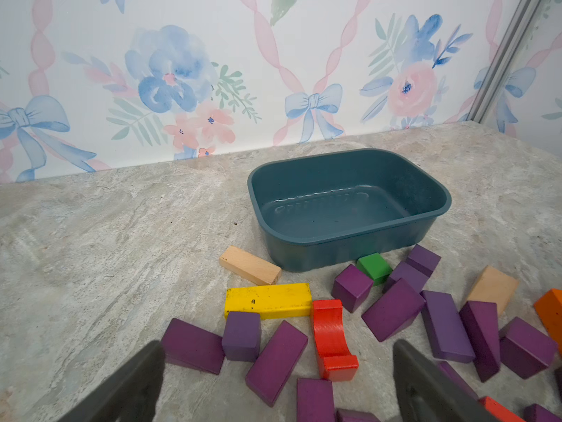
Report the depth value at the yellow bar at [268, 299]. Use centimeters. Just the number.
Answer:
24.6
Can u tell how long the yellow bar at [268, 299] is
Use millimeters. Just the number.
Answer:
90
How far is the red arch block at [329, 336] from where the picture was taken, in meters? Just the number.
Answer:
0.220
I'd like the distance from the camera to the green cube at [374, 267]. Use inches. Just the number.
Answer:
10.8
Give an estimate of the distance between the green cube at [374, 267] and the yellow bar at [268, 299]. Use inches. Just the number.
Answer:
5.0
